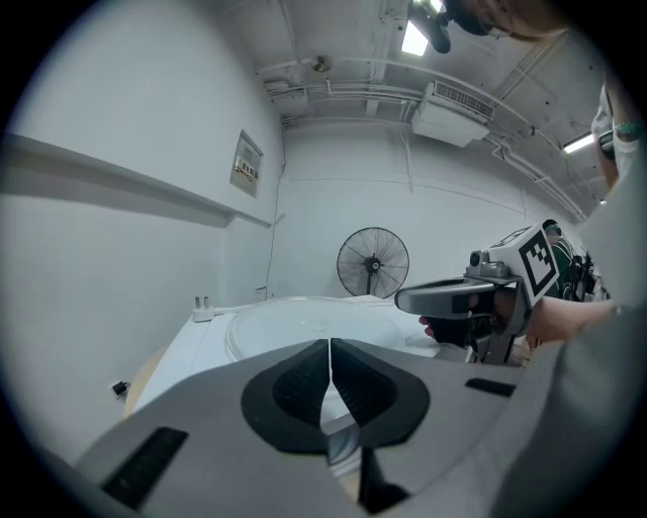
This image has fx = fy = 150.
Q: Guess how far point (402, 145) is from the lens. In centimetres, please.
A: 170.2 centimetres
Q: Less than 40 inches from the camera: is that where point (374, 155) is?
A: no
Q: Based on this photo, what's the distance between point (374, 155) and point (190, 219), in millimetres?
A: 2176 millimetres
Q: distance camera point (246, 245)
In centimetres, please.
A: 145.3 centimetres
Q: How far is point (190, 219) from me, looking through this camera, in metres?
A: 0.852 metres
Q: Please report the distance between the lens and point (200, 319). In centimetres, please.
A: 19.4 centimetres
